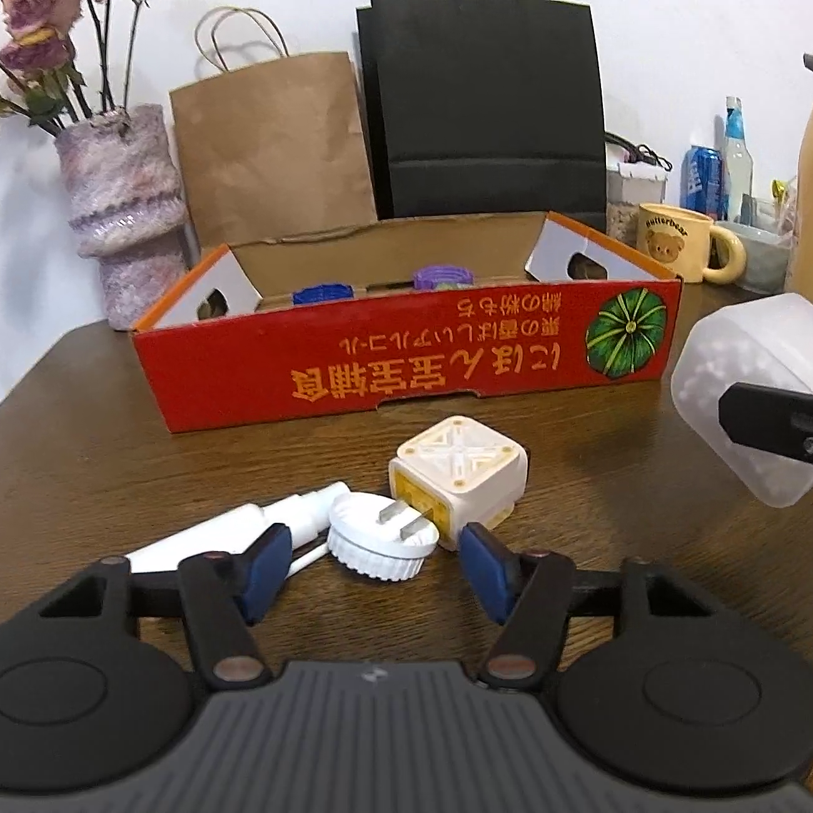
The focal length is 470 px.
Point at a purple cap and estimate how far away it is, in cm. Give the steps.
Pixel: (453, 275)
Edges: (413, 280), (471, 272)
Span in pixels = √((471 - 413)² + (280 - 272)²) = 59 px
Real span ≈ 5.4 cm
Distance = focal length · real span / span in pixels = 470 · 5.4 / 59 = 43.0 cm
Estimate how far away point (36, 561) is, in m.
0.190
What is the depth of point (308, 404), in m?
0.268
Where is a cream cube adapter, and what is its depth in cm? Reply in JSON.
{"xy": [460, 473], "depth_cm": 17.3}
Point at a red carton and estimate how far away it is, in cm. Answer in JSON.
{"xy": [565, 306], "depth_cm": 23.9}
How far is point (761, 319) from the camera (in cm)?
11.4
